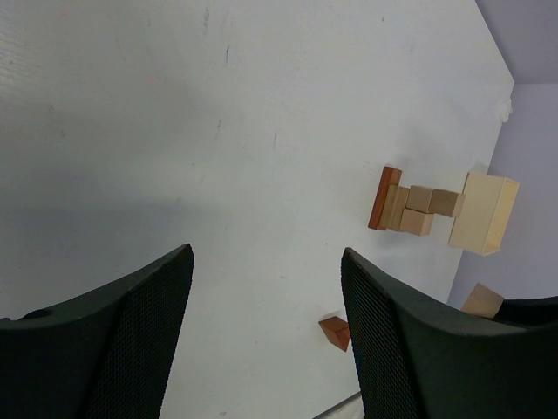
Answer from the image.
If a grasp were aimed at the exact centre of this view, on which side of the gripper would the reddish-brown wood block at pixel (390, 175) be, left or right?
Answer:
Right
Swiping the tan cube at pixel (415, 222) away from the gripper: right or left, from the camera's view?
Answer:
Right
